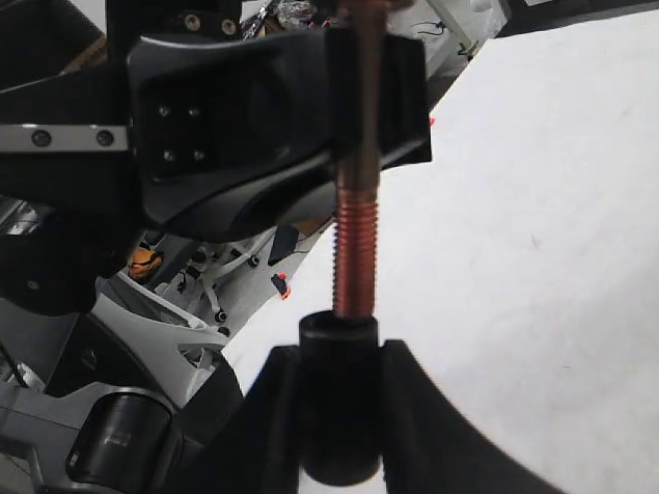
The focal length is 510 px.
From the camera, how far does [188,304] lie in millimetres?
3344

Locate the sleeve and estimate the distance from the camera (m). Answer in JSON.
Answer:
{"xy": [339, 396], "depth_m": 0.107}

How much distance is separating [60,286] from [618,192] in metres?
0.40

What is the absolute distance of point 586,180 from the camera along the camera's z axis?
1.432 ft

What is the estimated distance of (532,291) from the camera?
400 mm

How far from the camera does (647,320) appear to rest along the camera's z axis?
0.32 meters

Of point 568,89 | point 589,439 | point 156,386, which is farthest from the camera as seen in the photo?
point 156,386

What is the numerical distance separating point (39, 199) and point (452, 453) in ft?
0.47

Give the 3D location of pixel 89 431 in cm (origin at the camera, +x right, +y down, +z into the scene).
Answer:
(-19.9, 15.3, 43.5)

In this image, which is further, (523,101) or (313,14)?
(313,14)

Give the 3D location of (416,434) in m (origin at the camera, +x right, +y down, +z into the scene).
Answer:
(0.013, 0.028, 0.079)

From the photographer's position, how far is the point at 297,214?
0.15m

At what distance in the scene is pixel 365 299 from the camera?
0.11 metres

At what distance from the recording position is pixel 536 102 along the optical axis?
0.57 metres

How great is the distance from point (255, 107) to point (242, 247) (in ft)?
10.26

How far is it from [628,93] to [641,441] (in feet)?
1.08

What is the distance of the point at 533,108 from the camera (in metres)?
0.56

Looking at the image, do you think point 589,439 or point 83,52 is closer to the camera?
point 83,52
